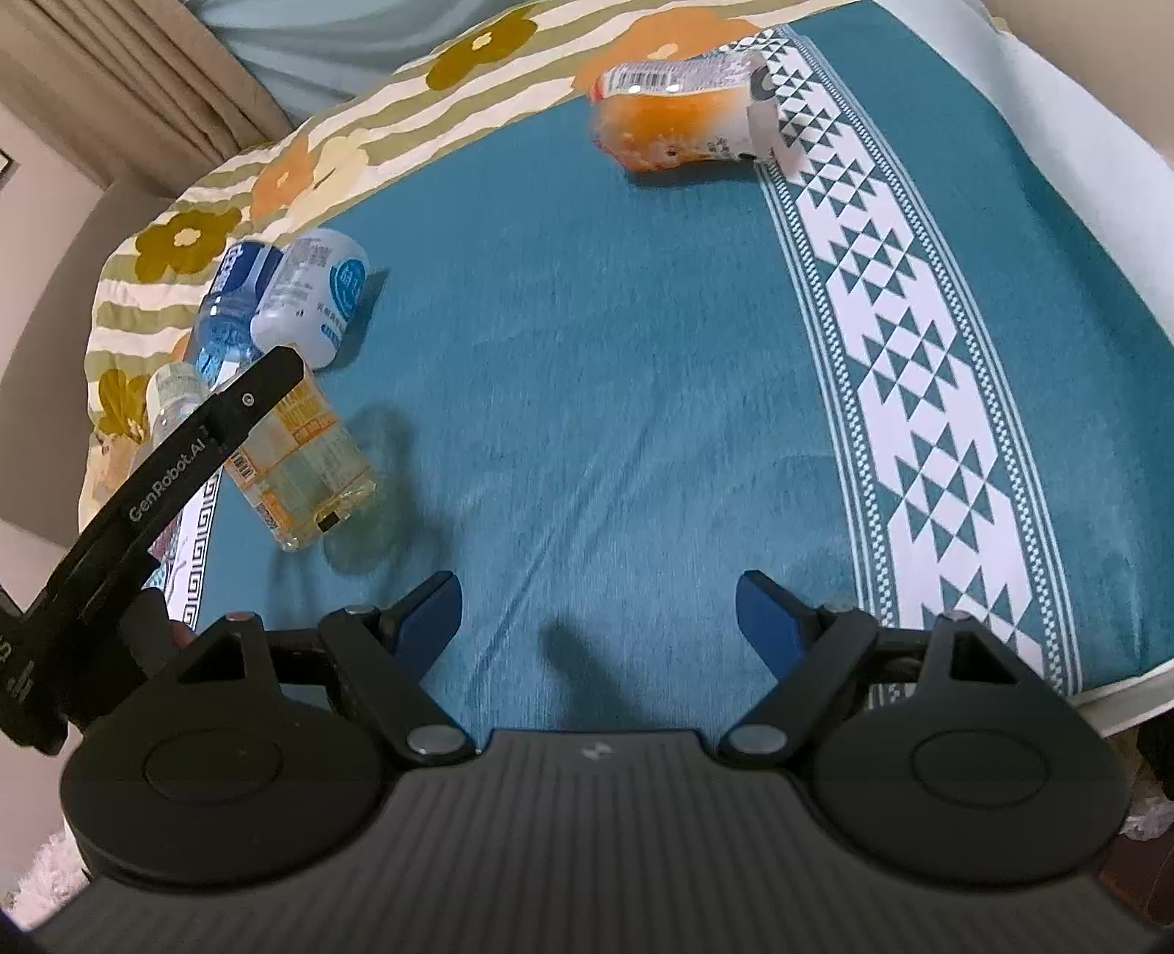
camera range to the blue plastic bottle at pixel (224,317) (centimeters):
33.1
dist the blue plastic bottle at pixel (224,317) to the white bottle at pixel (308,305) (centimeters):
12.5
